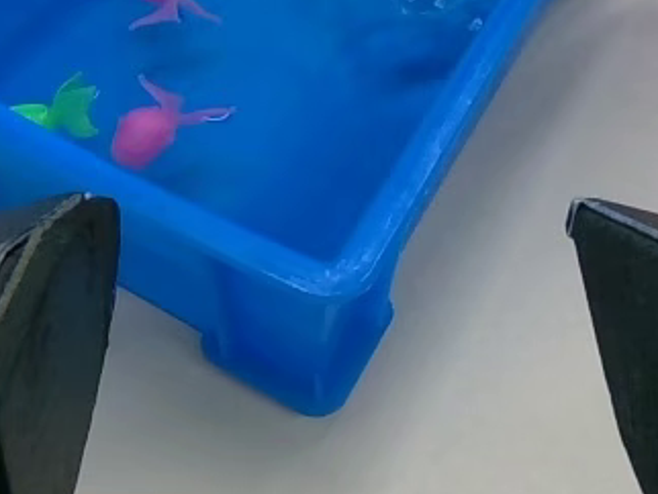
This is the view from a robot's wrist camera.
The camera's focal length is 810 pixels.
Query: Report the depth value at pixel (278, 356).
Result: About 22.1 centimetres
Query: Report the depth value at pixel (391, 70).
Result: About 29.8 centimetres
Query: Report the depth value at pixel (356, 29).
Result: About 30.6 centimetres
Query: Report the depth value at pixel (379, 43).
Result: About 30.4 centimetres
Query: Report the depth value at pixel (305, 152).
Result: About 27.2 centimetres
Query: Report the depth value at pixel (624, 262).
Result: About 8.7 centimetres
